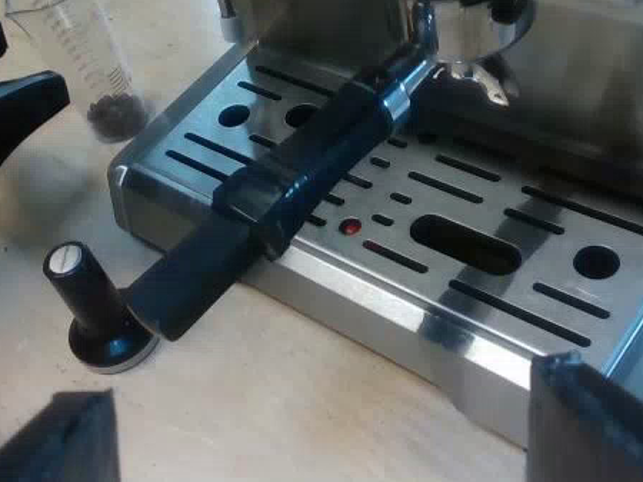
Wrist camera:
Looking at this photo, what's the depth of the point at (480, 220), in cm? 42.0
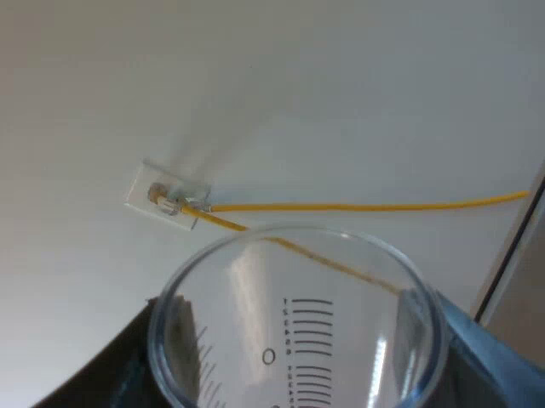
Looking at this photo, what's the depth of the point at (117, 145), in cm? 78.0
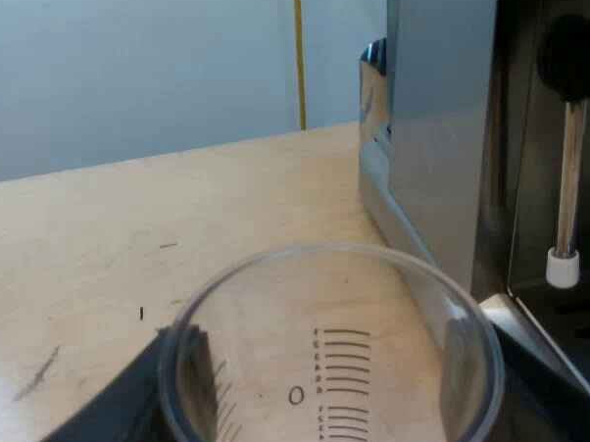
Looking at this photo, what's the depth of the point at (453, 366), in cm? 10.9
